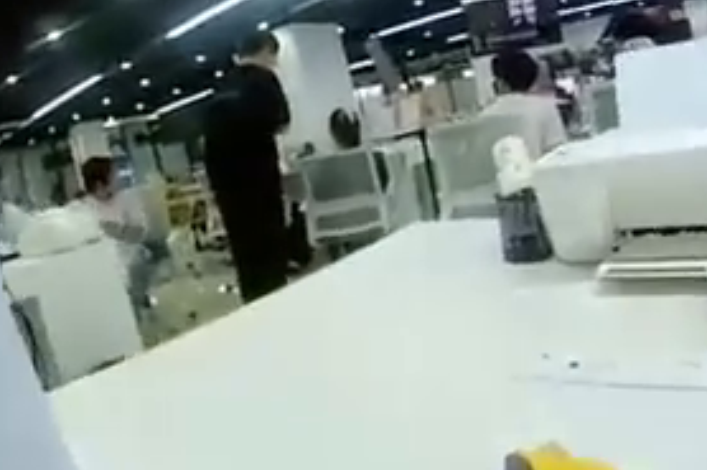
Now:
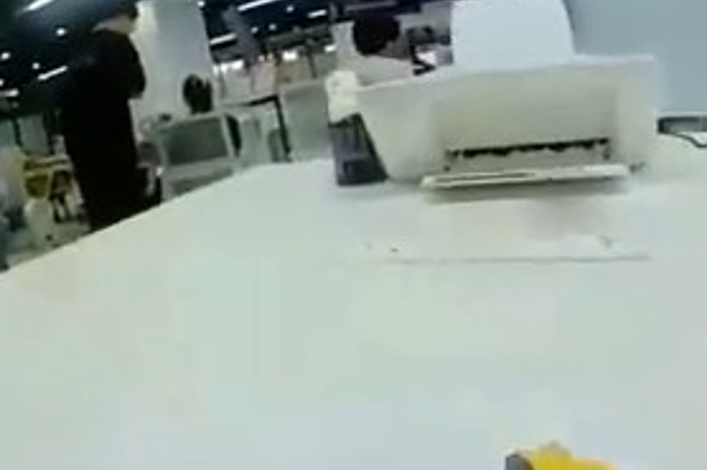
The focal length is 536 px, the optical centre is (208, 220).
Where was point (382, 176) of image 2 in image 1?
[549, 254]
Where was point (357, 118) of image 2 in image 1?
[528, 193]
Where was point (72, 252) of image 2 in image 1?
[219, 329]
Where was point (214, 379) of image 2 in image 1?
out of view
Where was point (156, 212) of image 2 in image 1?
[306, 282]
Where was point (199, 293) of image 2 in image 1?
[374, 407]
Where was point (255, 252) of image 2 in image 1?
[428, 353]
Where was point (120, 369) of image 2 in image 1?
out of view
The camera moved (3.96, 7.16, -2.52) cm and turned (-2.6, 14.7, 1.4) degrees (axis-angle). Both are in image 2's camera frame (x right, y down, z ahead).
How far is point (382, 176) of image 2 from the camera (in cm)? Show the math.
Match in image 1: (549, 254)
Lens distortion: too large to triangulate
Estimated depth ≈ 77.3 cm
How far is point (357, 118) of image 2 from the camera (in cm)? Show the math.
Match in image 1: (528, 193)
Lens distortion: too large to triangulate
Estimated depth ≈ 75.6 cm
